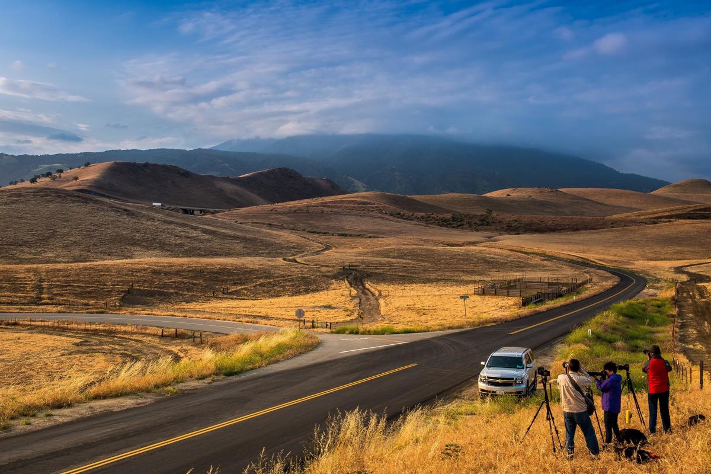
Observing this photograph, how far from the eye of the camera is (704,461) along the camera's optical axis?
25.1ft

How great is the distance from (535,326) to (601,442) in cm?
2614

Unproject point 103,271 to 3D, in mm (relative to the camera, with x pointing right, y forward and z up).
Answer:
(-34106, 65062, -4689)

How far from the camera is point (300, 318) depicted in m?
37.2

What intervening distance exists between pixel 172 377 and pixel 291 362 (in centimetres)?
627

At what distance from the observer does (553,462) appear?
8.57 metres

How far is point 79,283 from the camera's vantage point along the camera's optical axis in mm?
60656

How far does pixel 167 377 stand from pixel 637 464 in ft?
53.0

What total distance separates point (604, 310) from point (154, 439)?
4089cm

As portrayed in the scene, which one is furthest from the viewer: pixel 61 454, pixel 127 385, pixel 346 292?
pixel 346 292

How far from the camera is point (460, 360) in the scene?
23625 mm

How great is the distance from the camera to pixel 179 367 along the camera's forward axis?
69.7 ft

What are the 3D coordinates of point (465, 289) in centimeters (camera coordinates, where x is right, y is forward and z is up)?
(1527, 6681, -728)

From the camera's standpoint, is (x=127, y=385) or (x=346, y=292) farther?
(x=346, y=292)

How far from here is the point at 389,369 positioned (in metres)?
21.6

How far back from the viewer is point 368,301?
58.7 meters

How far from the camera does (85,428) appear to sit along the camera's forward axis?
43.1 ft

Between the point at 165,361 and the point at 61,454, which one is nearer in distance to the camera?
the point at 61,454

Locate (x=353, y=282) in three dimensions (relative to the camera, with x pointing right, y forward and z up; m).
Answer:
(-0.31, 72.31, -6.90)

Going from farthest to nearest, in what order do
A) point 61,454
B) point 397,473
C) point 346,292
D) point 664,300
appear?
1. point 346,292
2. point 664,300
3. point 61,454
4. point 397,473

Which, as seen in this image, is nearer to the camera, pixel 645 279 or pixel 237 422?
pixel 237 422

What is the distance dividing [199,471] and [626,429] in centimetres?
887

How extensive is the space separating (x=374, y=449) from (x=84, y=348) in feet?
104
